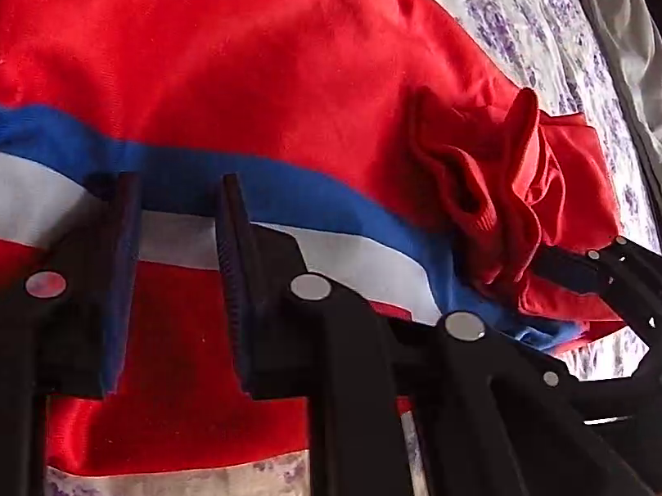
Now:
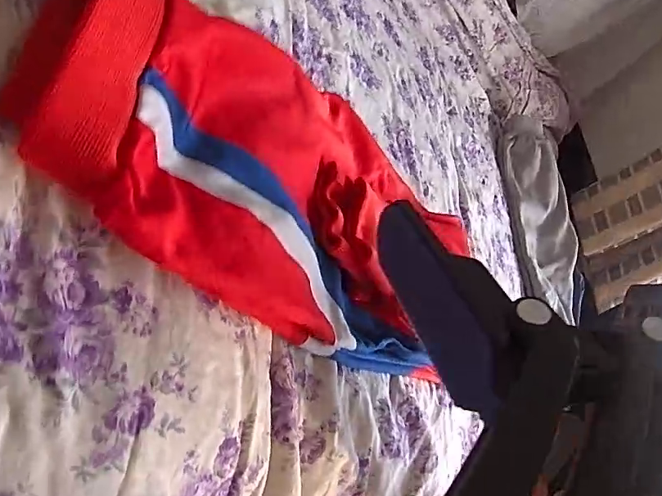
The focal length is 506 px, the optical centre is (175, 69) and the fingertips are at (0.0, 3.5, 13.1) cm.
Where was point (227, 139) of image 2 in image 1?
[212, 147]
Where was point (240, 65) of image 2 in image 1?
out of view
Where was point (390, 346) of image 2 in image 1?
[527, 337]
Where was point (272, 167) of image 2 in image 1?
[311, 153]
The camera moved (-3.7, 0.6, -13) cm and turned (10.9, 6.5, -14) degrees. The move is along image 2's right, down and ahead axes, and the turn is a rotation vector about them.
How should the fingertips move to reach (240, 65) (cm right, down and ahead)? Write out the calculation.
In image 1: out of view, so can't triangulate
Estimated depth ≈ 26.6 cm
Right of the camera = (x - centre x) * depth / focal length = (240 - 175) * 26.6 / 506 = 3.4 cm
Down from the camera = (y - centre y) * depth / focal length = (65 - 69) * 26.6 / 506 = -0.2 cm
Offset = (right, down, depth) - fingertips = (3.4, -0.2, 26.6) - (0.0, 3.5, 13.1) = (3.4, -3.7, 13.5) cm
Would closing now pinch that exact spot? no
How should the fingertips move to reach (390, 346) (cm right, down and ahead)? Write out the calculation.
In image 1: (527, 337)
Lens distortion: too large to triangulate
Estimated depth ≈ 28.1 cm
Right of the camera ≈ 14.6 cm
Down from the camera ≈ 18.7 cm
Offset = (right, down, depth) - fingertips = (14.6, 18.7, 28.1) - (0.0, 3.5, 13.1) = (14.6, 15.2, 15.0) cm
Would closing now pinch that exact spot? no
